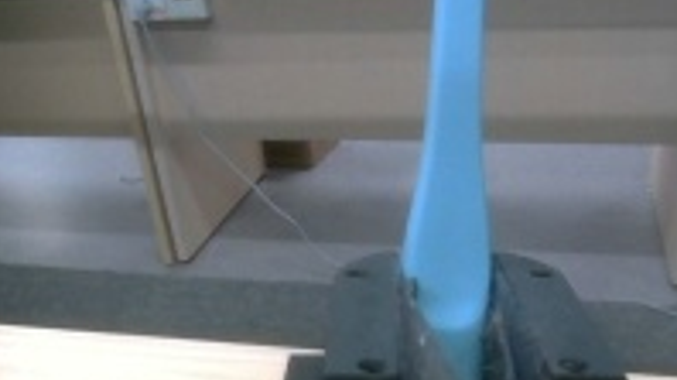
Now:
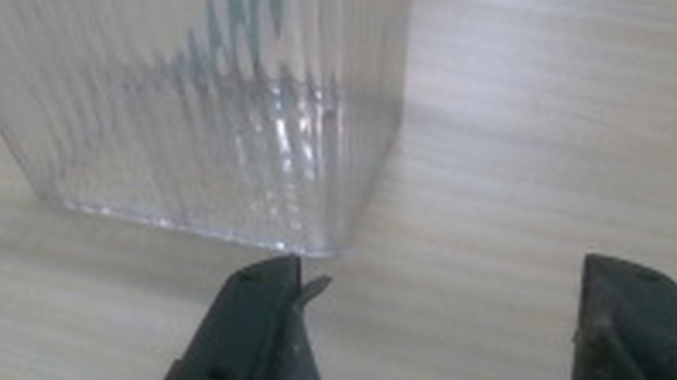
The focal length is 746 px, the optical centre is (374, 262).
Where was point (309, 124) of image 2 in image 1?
out of view
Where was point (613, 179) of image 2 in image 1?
out of view
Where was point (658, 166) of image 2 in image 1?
out of view
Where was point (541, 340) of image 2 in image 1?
out of view
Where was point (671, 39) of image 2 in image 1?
out of view
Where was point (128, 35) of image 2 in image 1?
out of view
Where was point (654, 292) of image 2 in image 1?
on the gripper
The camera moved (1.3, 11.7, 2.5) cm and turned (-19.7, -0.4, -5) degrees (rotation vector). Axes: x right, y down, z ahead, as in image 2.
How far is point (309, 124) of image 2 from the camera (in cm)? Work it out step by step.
Same point in image 1: out of view, so can't triangulate
Depth by eye ~ 17.7 cm
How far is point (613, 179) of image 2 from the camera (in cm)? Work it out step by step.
Same point in image 1: out of view, so can't triangulate
Depth by eye ~ 23.5 cm
